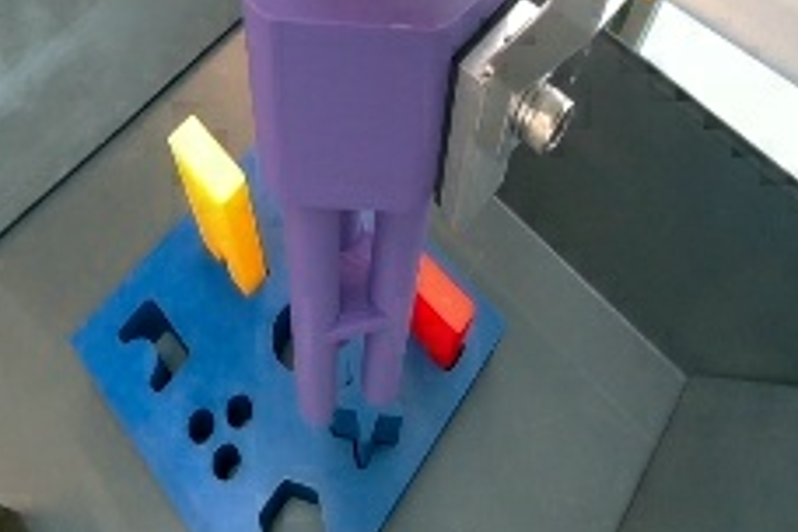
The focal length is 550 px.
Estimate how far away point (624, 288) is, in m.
0.452
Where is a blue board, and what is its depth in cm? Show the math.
Location: (222, 432)
Edge pixels: (113, 297), (404, 486)
Size in the image = √((404 − 113)² + (486 − 297)²) = 347 px
True size ≈ 23.5 cm
Depth = focal length × true size ÷ size in the image = 550 × 23.5 ÷ 347 = 37.2 cm
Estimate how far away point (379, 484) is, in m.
0.360
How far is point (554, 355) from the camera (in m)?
0.449
